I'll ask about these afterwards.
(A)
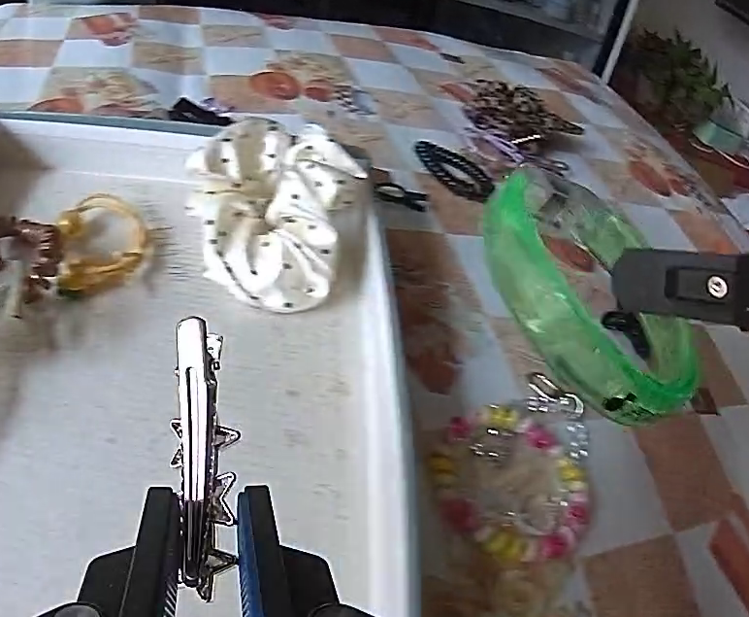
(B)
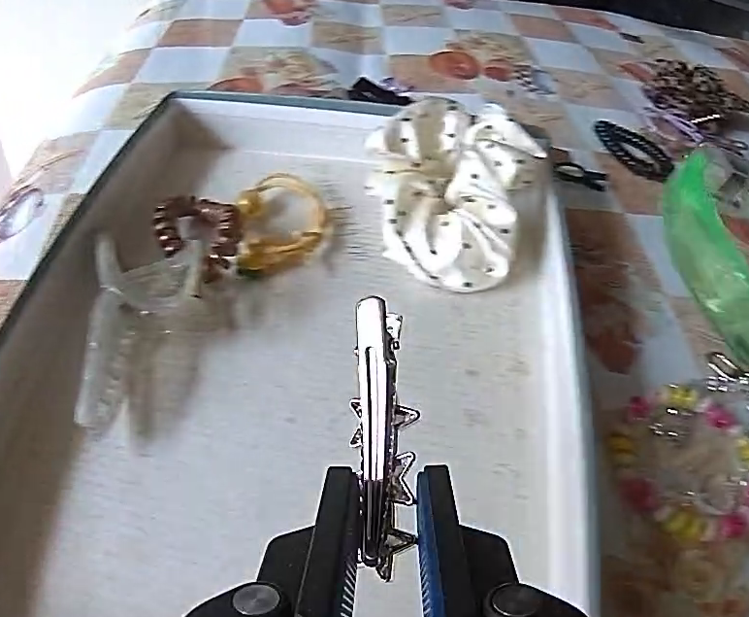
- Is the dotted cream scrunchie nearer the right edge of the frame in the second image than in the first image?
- yes
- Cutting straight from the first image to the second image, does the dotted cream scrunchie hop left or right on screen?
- right
